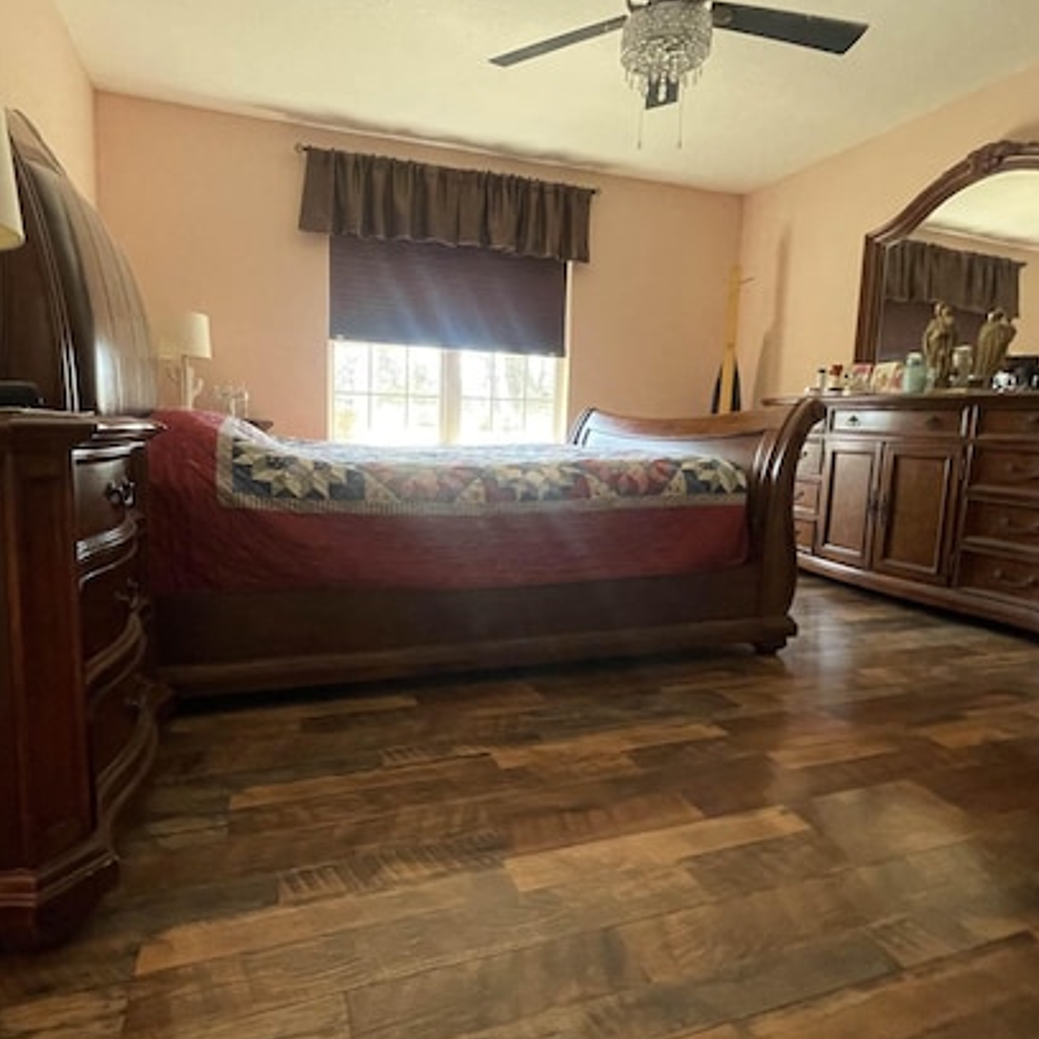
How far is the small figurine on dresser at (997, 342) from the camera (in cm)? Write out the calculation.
Opposite edges: (1005, 311), (976, 380)
Real size ~ 33.3 cm
Apparent size = sqrt((1005 - 976)**2 + (380 - 311)**2) = 75 px
Focal length ~ 660 px
Distance = focal length * real size / apparent size = 660 * 33.3 / 75 = 293.0 cm
